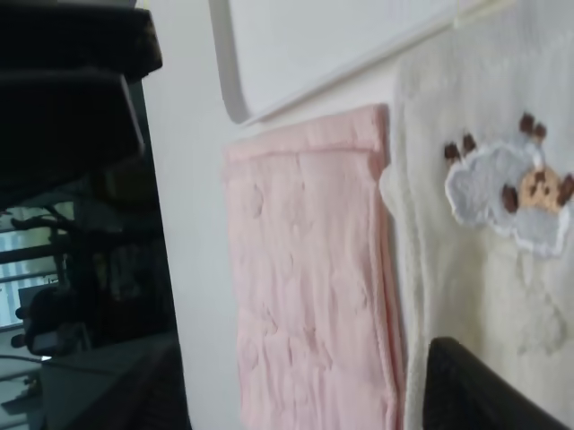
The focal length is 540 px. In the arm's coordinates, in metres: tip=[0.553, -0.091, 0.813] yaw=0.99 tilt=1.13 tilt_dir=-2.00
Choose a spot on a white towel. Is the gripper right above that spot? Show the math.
White towel: pixel (477, 290)
Where the gripper would land: (497, 290)
Offset right in the picture ~ -0.006 m
Offset up in the picture ~ -0.004 m
Picture right, in the arm's axes = (cos(yaw), sin(yaw)) = (cos(0.99), sin(0.99)) = (0.549, 0.836)
Picture up, in the arm's axes = (-sin(yaw), cos(yaw)) = (-0.836, 0.549)
Move = offset right * picture right + offset up * picture up = -0.006 * (0.549, 0.836) + (-0.004) * (-0.836, 0.549) = (0.000, -0.007) m
New position = tip + move = (0.553, -0.091) + (0.000, -0.007) = (0.553, -0.098) m
Length of the move = sqrt(0.000**2 + (-0.007)**2) = 0.007 m
Lined up (within 0.02 m)? 0.007 < 0.02, so yes
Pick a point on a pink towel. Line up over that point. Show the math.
Pink towel: pixel (319, 357)
Where the gripper would land: (497, 290)
Offset right in the picture ~ -0.128 m
Offset up in the picture ~ -0.149 m
Picture right, in the arm's axes = (cos(yaw), sin(yaw)) = (cos(0.99), sin(0.99)) = (0.549, 0.836)
Picture up, in the arm's axes = (-sin(yaw), cos(yaw)) = (-0.836, 0.549)
Move = offset right * picture right + offset up * picture up = -0.128 * (0.549, 0.836) + (-0.149) * (-0.836, 0.549) = (0.054, -0.189) m
New position = tip + move = (0.553, -0.091) + (0.054, -0.189) = (0.607, -0.280) m
Length of the move = sqrt(0.054**2 + (-0.189)**2) = 0.197 m
Lined up before moving (within 0.02 m)? 0.197 >= 0.02, so no
